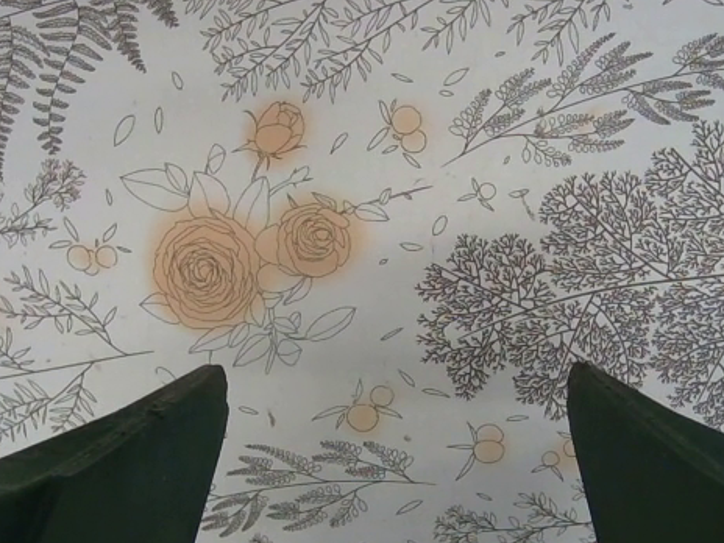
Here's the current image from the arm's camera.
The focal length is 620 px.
**From where this photo was taken, how far away is point [657, 36]? [meters] Format: JSON**
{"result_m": 0.198}

**From where this photo was taken, how far away is point [395, 214]? [meters] Format: JSON**
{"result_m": 0.214}

**From where this photo was taken, how far away is point [613, 69]? [meters] Format: JSON**
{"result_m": 0.200}

**From where this photo was taken, how far away is point [164, 130]? [meters] Format: JSON**
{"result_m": 0.222}

